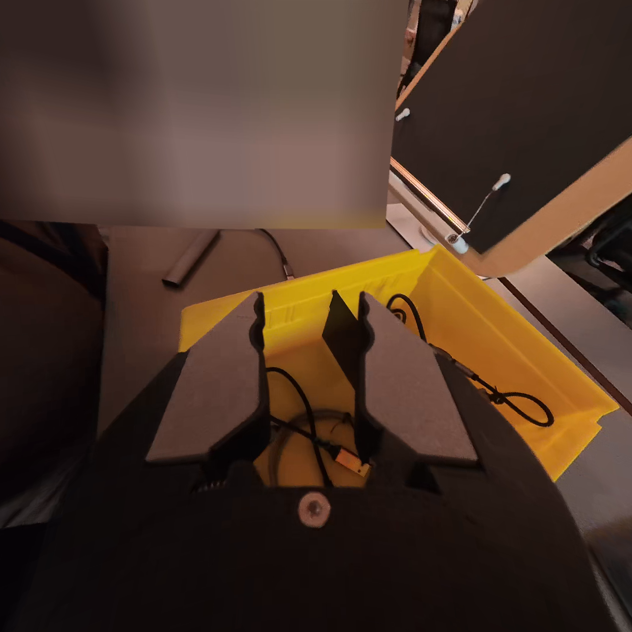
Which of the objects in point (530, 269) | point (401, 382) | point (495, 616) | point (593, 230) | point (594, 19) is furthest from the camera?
point (593, 230)

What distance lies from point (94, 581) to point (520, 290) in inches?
23.07

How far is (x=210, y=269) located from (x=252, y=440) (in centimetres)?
33.7

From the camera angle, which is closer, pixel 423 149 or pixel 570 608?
pixel 570 608

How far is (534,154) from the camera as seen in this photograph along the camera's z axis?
1.077ft

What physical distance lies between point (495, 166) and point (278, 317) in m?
0.337

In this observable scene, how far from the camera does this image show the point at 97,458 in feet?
0.198

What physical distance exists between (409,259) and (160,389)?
28.4 centimetres

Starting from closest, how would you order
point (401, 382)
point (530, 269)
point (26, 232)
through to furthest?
point (401, 382)
point (26, 232)
point (530, 269)

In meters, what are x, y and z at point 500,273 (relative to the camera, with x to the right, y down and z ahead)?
(0.225, -0.051, 0.339)

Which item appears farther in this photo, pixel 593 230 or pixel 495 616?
pixel 593 230

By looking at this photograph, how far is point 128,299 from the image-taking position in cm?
31.5

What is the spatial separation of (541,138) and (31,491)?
1.991ft

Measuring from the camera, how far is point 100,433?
0.751 ft

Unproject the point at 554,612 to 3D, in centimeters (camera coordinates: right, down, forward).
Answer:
(3.4, 4.2, 3.9)

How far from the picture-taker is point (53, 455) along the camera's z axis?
22.9 centimetres

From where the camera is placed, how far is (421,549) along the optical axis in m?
0.045

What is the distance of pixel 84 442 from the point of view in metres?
0.256

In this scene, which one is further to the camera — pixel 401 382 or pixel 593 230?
pixel 593 230

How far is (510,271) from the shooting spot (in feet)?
1.092

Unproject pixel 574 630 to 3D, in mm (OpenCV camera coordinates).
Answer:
(36, 43, 38)

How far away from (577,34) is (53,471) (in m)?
0.691

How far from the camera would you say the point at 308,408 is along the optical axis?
0.264 metres
